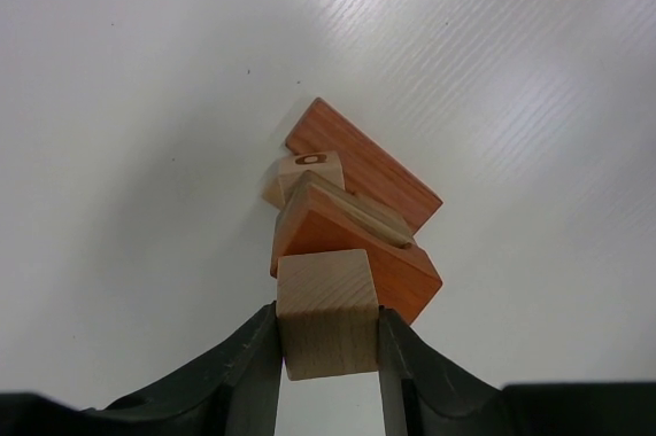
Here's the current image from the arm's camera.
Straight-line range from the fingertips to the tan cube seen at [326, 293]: 1.3 cm.
